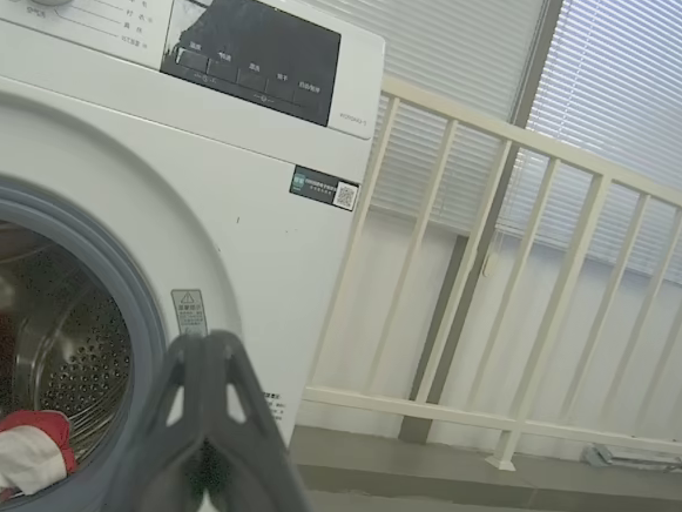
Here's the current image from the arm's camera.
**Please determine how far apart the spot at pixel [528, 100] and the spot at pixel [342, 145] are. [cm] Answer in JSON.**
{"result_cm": 126.9}

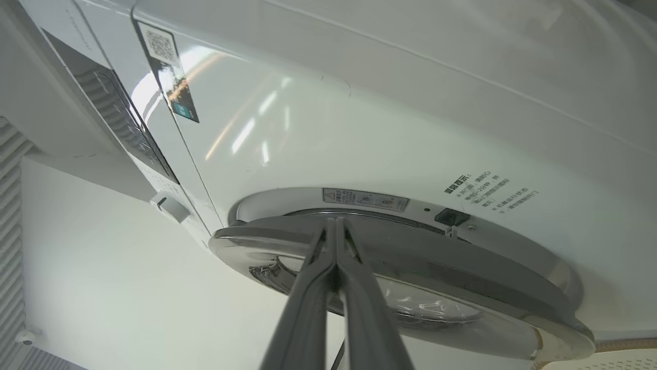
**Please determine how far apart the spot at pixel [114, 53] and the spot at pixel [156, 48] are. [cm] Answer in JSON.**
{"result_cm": 4.1}

